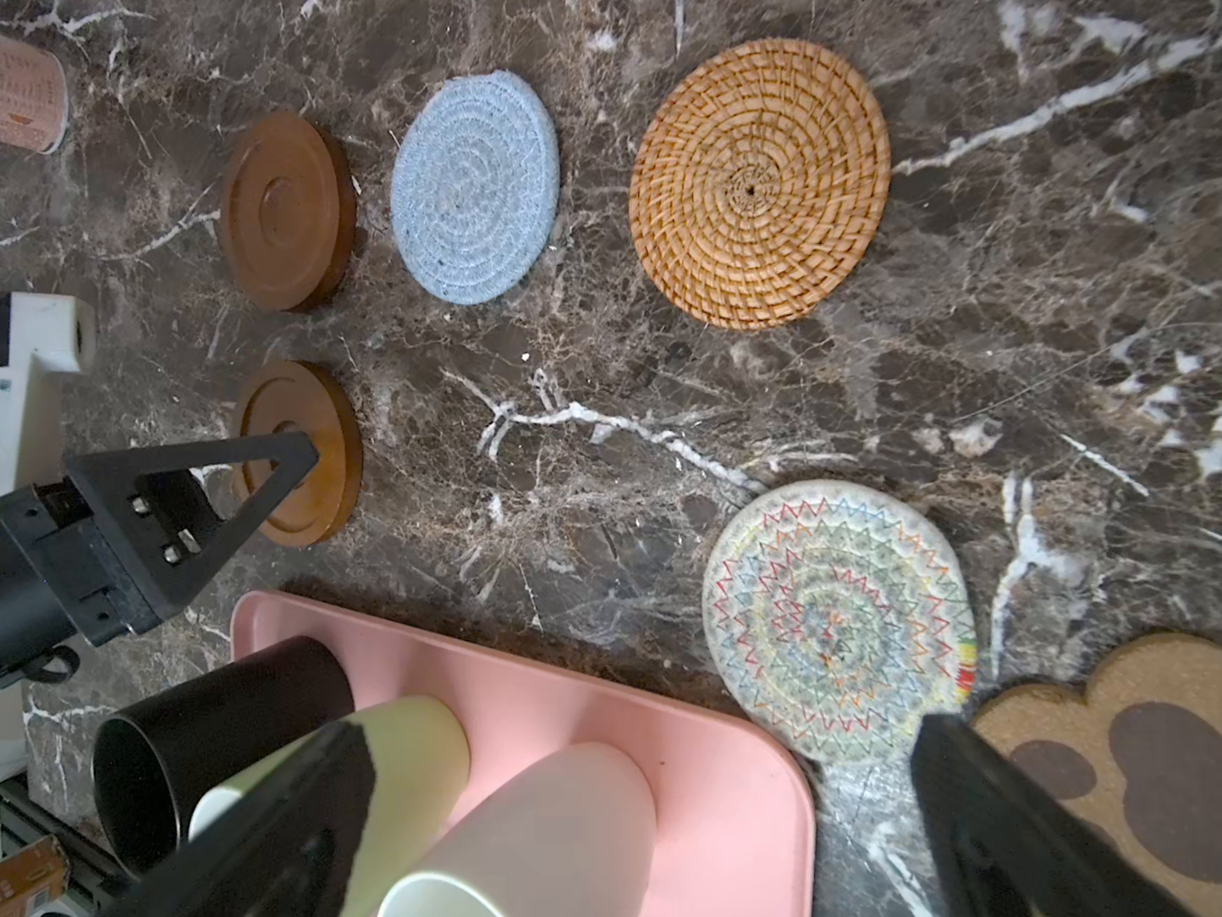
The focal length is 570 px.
further back: the whitish woven round coaster at (476, 162) or the orange rattan coaster at (764, 159):
The whitish woven round coaster.
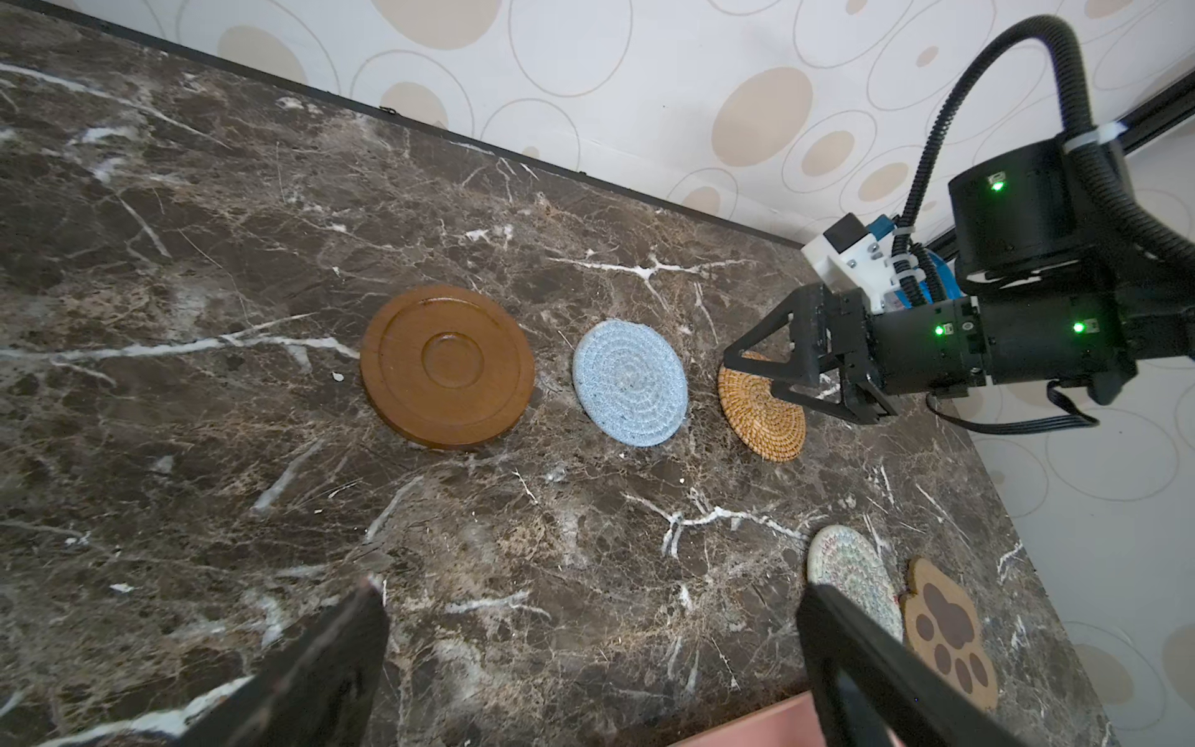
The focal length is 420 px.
further back: the brown paw-shaped coaster at (940, 610) or the brown wooden saucer-shaped coaster at (445, 351):
The brown paw-shaped coaster.
